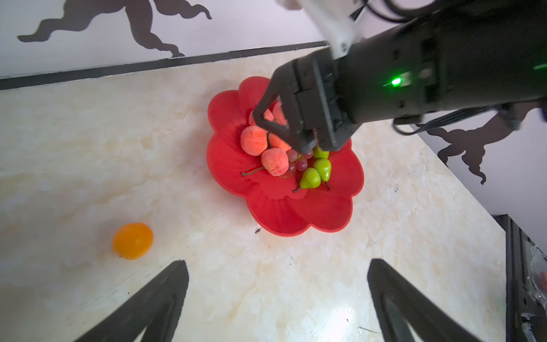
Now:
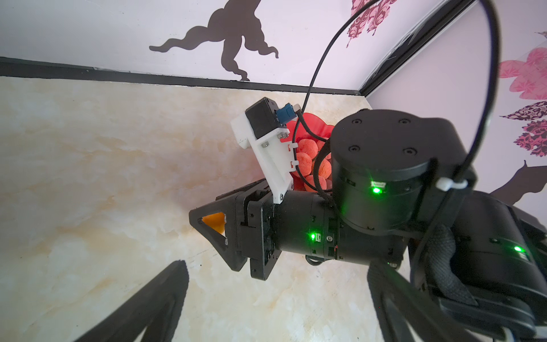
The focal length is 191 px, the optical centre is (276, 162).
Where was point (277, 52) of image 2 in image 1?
[207, 10]
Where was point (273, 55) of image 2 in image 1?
[202, 16]
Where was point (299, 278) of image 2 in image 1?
[265, 272]
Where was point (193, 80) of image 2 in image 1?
[103, 69]
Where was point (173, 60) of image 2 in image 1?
[64, 49]
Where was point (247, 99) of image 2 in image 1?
[180, 78]
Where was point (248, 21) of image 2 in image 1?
out of view
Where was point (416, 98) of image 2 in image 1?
hidden
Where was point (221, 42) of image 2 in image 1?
[122, 11]
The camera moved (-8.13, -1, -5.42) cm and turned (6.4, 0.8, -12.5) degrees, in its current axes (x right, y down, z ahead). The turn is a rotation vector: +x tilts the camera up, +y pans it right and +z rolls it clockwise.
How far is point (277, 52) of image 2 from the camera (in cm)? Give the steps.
Match in image 1: (207, 10)
Lens distortion: small, but non-square pixels can throw off triangulation
Estimated depth ≈ 43.1 cm
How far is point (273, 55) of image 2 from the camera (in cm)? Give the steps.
Match in image 1: (202, 16)
Lens distortion: small, but non-square pixels can throw off triangulation
Estimated depth ≈ 43.1 cm
